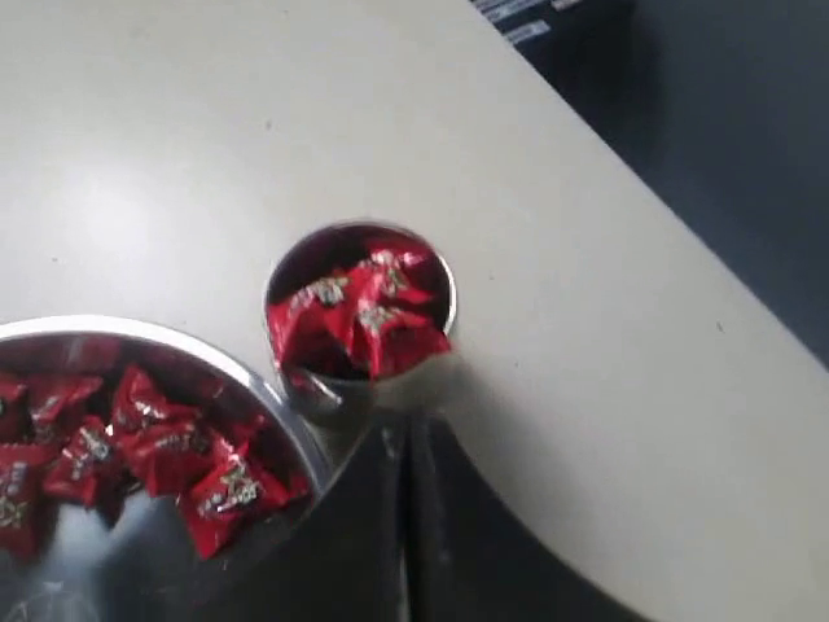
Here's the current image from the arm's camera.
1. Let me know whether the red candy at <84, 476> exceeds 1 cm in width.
Yes
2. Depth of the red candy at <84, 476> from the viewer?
246 mm
